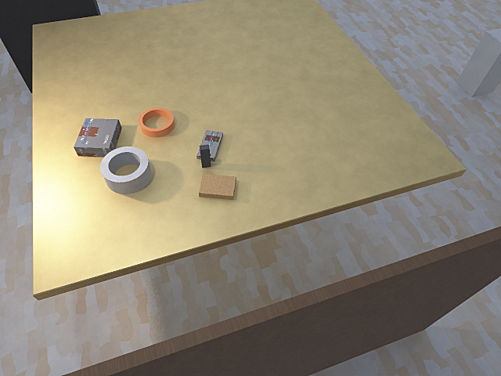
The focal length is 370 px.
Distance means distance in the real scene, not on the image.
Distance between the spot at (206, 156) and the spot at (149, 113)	25.4 cm
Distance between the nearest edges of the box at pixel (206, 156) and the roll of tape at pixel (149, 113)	14.6 cm
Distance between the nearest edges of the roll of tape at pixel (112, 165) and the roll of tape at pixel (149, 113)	8.5 cm
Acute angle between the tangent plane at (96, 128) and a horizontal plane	0°
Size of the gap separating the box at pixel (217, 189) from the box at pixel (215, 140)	5.5 cm
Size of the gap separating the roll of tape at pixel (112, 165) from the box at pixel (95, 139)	2.5 cm
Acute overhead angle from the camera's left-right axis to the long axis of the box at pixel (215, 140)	79°
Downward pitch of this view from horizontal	53°
